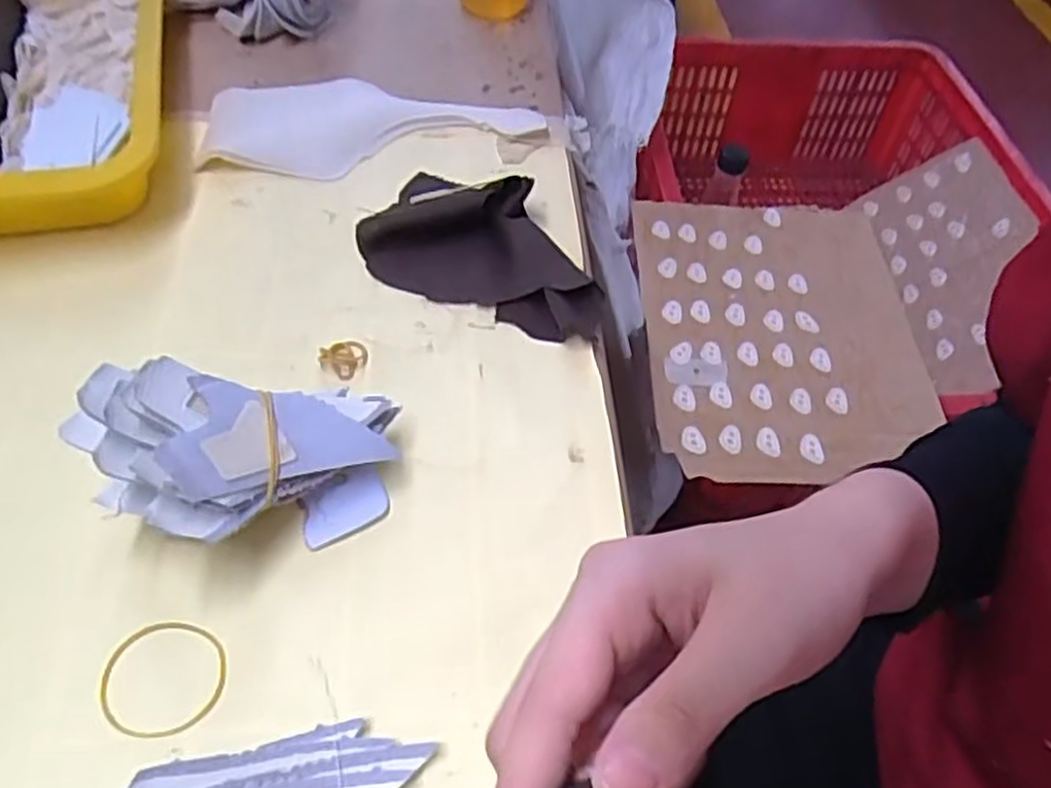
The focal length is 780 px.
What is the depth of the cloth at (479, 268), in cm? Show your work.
Edge pixels: (356, 225), (602, 312)
Actual span ≈ 13.5 cm
Span in pixels = √((602 - 356)² + (312 - 225)²) = 261 px
Distance = focal length · actual span / span in pixels = 780 · 13.5 / 261 = 40.3 cm
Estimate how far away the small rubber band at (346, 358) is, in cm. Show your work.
Edge pixels: (317, 359), (368, 359)
Actual span ≈ 2.4 cm
Span in pixels = 368 - 317 = 51 px
Distance = focal length · actual span / span in pixels = 780 · 2.4 / 51 = 36.7 cm
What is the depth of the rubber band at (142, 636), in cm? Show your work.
Edge pixels: (99, 681), (227, 681)
Actual span ≈ 4.5 cm
Span in pixels = 227 - 99 = 128 px
Distance = focal length · actual span / span in pixels = 780 · 4.5 / 128 = 27.4 cm
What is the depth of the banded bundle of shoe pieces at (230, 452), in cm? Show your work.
Edge pixels: (59, 429), (386, 488)
Actual span ≈ 12.5 cm
Span in pixels = √((386 - 59)² + (488 - 429)²) = 332 px
Distance = focal length · actual span / span in pixels = 780 · 12.5 / 332 = 29.4 cm
